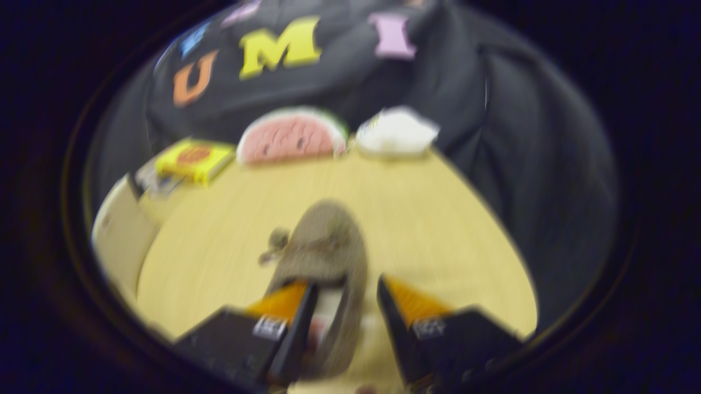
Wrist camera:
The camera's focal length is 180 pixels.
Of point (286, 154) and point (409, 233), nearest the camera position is point (409, 233).
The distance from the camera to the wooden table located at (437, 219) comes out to 241 millimeters.
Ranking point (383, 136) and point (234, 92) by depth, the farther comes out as point (234, 92).
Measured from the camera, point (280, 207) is 295 millimeters away.
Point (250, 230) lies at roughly 252 millimeters from the camera.
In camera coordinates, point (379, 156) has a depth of 439 millimeters.
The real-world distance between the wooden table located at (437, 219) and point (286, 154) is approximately 381 millimeters.
